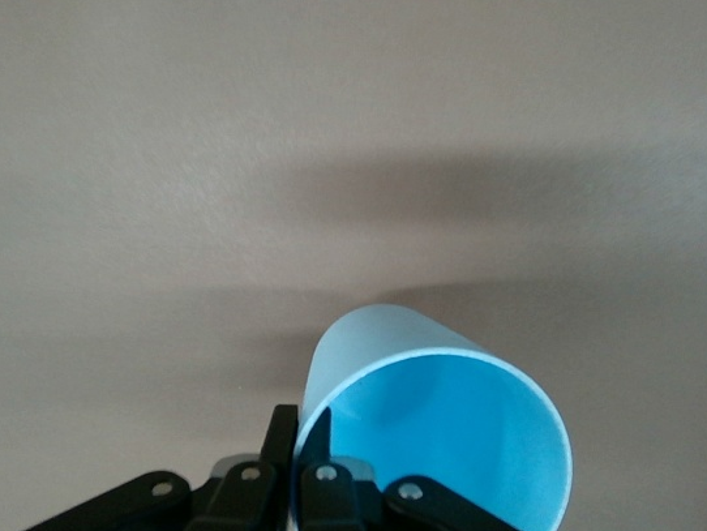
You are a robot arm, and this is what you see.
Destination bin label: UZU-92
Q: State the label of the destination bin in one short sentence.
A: The destination bin label is UZU-92.
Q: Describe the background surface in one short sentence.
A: It is a plain, smooth, greyish-beige surface with soft shadows across it.
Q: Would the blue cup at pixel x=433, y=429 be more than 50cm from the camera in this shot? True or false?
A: False
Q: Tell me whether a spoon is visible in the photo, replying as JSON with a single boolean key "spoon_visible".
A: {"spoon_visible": false}
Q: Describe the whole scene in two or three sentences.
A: A black gripper with visible screws holds the rim of a light blue cup, whose open end faces the camera. Behind it is a plain greyish-beige surface with soft, blurred shadows. Nothing else is in view.
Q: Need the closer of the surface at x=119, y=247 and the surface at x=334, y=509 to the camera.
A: I'd say the surface at x=334, y=509.
